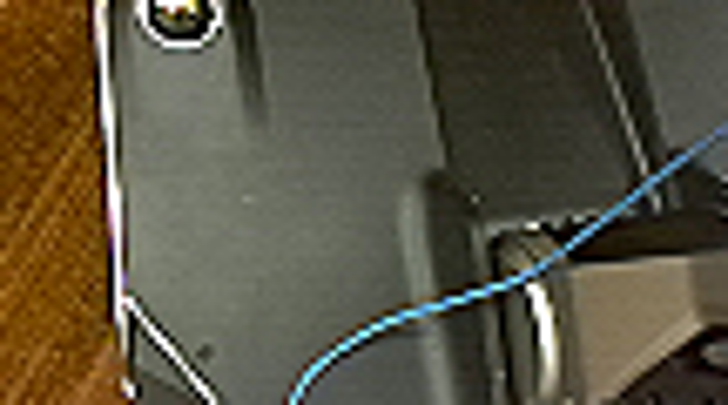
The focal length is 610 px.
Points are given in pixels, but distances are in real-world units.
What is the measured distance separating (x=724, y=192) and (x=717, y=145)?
0.134 ft

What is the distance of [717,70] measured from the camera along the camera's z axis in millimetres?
514

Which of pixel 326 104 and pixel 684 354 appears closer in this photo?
pixel 684 354

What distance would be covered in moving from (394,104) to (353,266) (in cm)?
12.6

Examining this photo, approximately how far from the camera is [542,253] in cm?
37.6

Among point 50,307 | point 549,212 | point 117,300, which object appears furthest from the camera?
point 50,307

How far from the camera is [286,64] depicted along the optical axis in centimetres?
45.3

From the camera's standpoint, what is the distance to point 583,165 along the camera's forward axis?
50.0 cm

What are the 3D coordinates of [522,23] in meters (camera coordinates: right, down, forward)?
(0.137, -0.153, 0.525)

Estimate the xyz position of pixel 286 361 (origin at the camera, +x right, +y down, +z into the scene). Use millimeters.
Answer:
(-50, 105, 402)

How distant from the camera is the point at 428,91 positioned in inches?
18.34

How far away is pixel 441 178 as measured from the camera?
440 mm

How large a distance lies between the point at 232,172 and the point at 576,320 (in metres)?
0.247

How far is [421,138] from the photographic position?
1.493 feet

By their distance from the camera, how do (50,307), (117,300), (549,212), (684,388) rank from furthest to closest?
(50,307) > (549,212) > (117,300) > (684,388)

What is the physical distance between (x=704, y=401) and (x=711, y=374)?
17 millimetres

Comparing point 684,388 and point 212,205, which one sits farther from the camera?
point 212,205

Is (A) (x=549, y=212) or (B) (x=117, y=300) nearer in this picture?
(B) (x=117, y=300)

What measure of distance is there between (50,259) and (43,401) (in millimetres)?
149

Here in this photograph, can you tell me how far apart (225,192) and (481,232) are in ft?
0.583

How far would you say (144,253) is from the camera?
40.8 cm

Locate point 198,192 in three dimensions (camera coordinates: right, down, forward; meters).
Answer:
(-0.111, -0.006, 0.425)

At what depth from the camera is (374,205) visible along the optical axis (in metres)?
0.437
